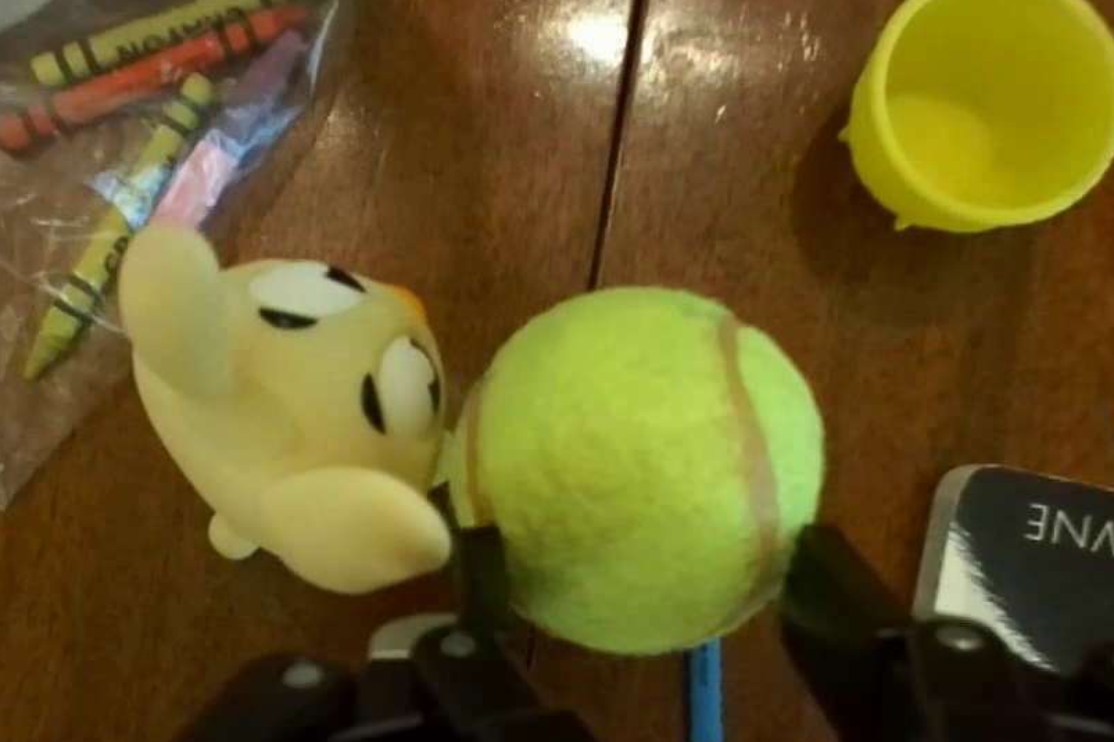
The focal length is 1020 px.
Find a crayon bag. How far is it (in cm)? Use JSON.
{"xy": [31, 228], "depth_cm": 24.5}
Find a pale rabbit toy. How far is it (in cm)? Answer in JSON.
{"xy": [293, 393], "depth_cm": 15.9}
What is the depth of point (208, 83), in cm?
24.9
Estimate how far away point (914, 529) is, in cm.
25.9
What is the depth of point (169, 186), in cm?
24.6
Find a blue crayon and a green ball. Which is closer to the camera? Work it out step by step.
Blue crayon: at (706, 741), depth: about 25.0 cm
Green ball: at (647, 463), depth: about 14.7 cm
Comparison: 14.7 < 25.0
Answer: green ball
